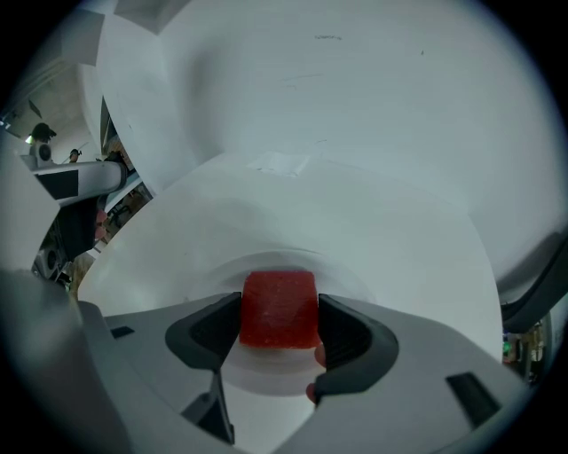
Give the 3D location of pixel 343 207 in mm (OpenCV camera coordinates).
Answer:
(99, -33, 209)

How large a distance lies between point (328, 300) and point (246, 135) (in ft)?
1.429

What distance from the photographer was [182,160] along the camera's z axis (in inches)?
18.98

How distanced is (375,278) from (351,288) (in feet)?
0.116

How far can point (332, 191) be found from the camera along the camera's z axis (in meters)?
0.235

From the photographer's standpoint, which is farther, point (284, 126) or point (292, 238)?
point (284, 126)

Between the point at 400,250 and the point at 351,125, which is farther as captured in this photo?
the point at 351,125

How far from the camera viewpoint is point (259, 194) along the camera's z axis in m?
0.243

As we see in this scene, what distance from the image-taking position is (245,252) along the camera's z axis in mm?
169

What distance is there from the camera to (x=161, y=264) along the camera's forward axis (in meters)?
0.158

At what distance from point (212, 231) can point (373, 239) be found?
0.238 meters

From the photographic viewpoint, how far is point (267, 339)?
75 mm

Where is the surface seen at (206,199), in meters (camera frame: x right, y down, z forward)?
(-0.158, -0.058, 0.250)

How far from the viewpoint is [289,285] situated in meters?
0.092

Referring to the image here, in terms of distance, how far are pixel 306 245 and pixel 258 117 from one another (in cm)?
34.4

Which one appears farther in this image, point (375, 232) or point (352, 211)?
point (352, 211)

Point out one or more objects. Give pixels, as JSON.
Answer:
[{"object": "round white plate", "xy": [266, 365]}]

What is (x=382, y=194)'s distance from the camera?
0.733 ft
